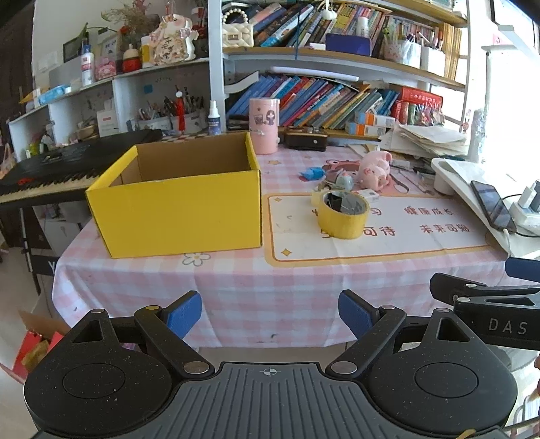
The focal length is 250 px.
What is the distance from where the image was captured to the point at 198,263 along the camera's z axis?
324 mm

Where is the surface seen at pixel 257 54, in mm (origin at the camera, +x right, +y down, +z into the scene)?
(-46, -561, 649)

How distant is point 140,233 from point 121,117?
0.741 metres

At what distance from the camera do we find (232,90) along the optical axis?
0.706m

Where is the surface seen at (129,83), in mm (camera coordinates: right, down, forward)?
(-560, -586, 747)

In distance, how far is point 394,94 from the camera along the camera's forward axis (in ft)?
2.446

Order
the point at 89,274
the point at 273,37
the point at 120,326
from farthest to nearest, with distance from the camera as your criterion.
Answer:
the point at 273,37 > the point at 89,274 > the point at 120,326

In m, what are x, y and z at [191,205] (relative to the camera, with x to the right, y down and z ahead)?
(-0.097, -0.034, 0.295)

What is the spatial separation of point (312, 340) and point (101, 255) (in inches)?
14.75

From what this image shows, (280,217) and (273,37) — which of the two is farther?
(273,37)

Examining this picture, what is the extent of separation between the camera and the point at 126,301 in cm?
34.6

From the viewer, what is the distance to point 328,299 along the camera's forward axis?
1.095 ft

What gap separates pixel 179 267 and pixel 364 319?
0.269 meters

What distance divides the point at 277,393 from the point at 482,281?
475mm

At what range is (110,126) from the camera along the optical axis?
2.557 feet

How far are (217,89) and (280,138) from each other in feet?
0.833

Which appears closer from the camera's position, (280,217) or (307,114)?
(280,217)

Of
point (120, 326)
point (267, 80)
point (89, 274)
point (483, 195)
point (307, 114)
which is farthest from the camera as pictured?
point (307, 114)

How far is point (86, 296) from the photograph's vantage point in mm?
349

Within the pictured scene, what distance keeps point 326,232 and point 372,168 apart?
212 mm

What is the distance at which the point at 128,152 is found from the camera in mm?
389

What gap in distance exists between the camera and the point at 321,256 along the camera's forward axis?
338 millimetres

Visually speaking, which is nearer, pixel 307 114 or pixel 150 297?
pixel 150 297
